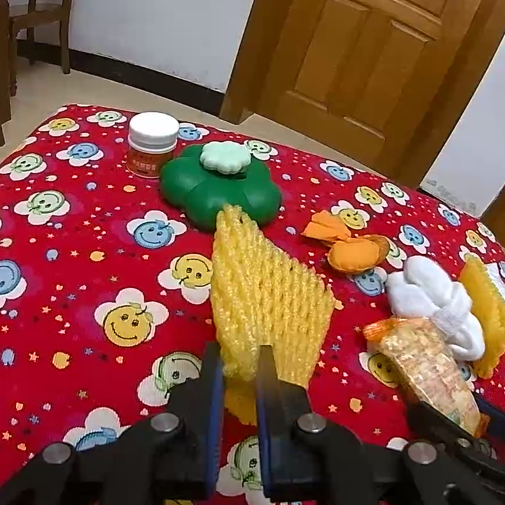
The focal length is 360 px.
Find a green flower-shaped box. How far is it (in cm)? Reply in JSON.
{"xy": [219, 187], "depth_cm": 25.1}
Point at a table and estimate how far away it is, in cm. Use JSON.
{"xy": [17, 343], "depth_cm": 15.6}
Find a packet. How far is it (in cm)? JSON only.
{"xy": [427, 361], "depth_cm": 19.4}
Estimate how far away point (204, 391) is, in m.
0.09
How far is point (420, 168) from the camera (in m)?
1.41
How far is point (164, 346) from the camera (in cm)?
18.3
